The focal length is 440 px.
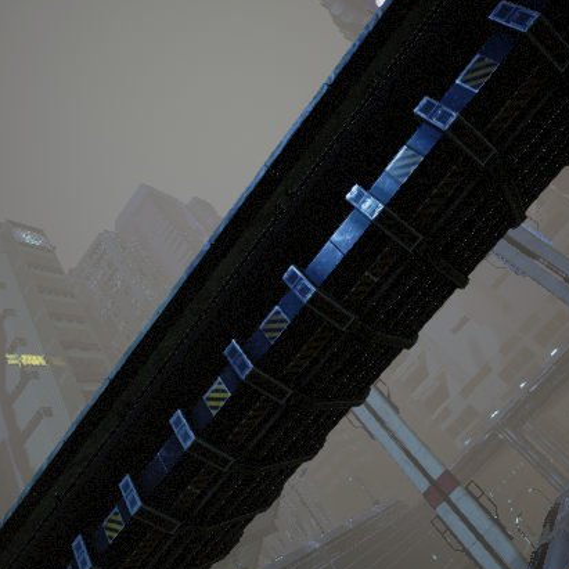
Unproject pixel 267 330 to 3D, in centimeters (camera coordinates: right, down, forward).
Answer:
(-18, 60, 603)

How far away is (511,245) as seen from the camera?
25.8 metres

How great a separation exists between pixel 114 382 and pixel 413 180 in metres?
5.11

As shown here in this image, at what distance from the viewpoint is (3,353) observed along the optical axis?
209ft

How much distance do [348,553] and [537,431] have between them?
3661cm

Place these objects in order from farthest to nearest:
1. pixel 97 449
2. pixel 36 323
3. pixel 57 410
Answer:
pixel 36 323 → pixel 57 410 → pixel 97 449

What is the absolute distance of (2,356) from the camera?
63816mm

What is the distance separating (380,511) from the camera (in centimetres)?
4515

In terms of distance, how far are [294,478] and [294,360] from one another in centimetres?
6469

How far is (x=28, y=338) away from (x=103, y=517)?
64.7 m

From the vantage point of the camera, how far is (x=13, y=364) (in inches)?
2315

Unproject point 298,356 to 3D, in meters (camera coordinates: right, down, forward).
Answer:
(0.23, 0.95, 5.94)

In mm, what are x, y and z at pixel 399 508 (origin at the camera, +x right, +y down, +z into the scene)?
(12740, 24231, 47460)

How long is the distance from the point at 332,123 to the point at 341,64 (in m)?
0.78

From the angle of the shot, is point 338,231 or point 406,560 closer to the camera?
point 338,231

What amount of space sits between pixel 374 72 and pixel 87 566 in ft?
26.7

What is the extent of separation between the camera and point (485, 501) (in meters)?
63.5

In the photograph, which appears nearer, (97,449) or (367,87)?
(367,87)

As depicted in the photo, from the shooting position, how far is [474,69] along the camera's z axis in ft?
16.4

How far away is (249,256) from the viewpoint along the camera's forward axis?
6.16 metres

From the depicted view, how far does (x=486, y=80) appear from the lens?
4.88m

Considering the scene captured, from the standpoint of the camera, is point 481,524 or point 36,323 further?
point 36,323

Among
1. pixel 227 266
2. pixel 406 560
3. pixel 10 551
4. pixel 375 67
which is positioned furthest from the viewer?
pixel 406 560
